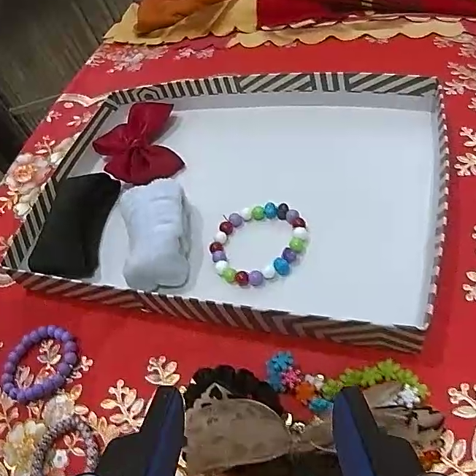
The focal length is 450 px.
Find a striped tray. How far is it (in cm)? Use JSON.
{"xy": [256, 319], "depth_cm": 26.2}
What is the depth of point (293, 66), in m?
0.436
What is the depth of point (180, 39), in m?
0.534
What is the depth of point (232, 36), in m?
0.503
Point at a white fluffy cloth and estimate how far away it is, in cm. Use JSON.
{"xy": [155, 213], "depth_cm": 30.4}
